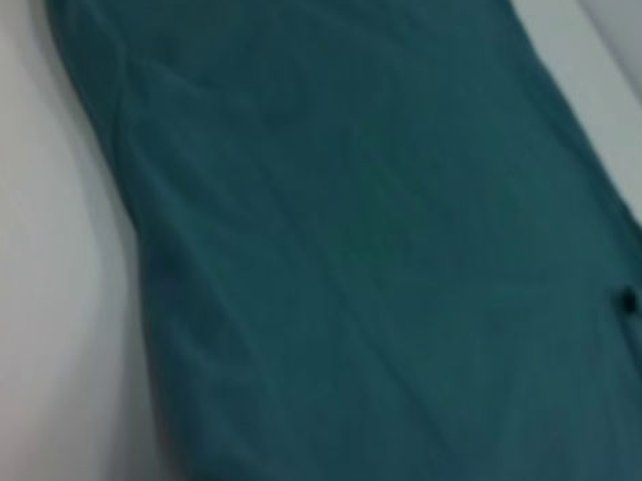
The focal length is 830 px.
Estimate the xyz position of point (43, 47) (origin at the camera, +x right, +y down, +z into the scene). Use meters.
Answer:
(-0.099, -0.069, 0.298)

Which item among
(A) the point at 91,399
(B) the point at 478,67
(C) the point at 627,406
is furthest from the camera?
(B) the point at 478,67

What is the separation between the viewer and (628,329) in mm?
533

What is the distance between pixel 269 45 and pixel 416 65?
0.524 ft

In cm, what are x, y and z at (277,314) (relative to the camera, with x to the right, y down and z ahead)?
(-1.5, 2.6, 29.6)

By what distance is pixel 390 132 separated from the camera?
17.89 inches

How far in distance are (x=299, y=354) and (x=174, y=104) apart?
10.7 centimetres

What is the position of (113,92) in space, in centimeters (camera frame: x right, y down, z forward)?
(-7.3, -5.2, 29.4)

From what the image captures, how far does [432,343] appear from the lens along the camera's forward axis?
36.1 centimetres

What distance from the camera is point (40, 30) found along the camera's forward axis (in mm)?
302

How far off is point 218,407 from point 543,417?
0.200 m

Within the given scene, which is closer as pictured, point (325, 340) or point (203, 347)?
point (203, 347)

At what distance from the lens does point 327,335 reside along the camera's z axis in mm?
310

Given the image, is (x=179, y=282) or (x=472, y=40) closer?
(x=179, y=282)

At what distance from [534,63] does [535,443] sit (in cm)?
44.5

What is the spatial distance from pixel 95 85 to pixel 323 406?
0.137 metres

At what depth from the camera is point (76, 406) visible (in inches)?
9.02

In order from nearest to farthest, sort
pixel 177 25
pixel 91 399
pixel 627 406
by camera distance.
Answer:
pixel 91 399, pixel 177 25, pixel 627 406

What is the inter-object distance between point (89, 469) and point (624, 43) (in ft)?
3.332

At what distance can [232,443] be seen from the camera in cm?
24.7

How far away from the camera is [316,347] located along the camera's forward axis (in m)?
0.301

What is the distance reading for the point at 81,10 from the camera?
1.002 feet

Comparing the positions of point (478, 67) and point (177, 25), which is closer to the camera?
point (177, 25)
